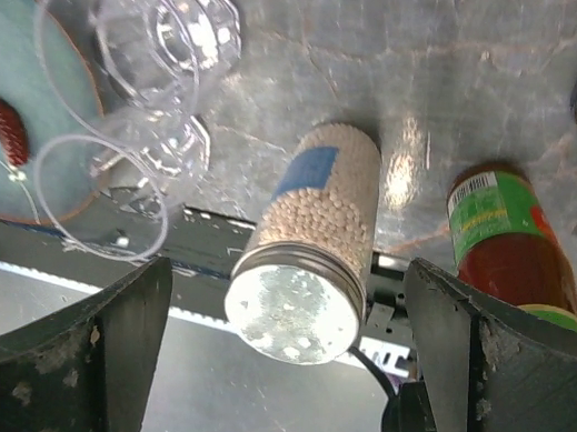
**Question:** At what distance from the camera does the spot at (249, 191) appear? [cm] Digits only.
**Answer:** 33.0

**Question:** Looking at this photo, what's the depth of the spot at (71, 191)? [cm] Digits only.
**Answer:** 35.6

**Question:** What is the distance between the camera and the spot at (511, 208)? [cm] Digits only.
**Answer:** 22.7

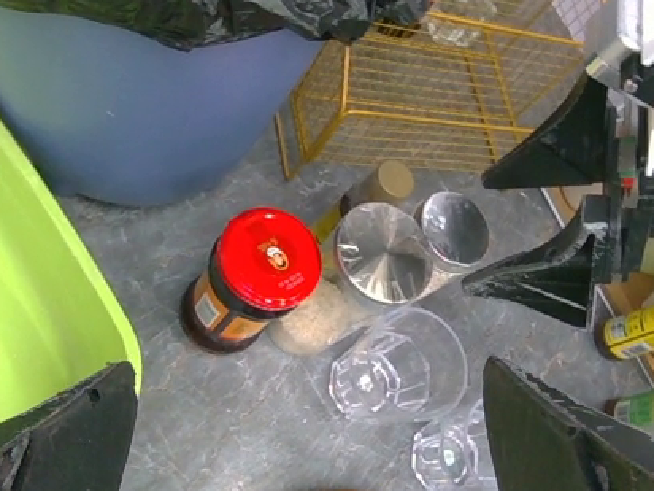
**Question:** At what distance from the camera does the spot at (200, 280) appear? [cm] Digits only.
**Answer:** 42.5

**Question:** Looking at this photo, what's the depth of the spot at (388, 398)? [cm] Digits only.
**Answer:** 50.8

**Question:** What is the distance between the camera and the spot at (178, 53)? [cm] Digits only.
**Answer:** 30.5

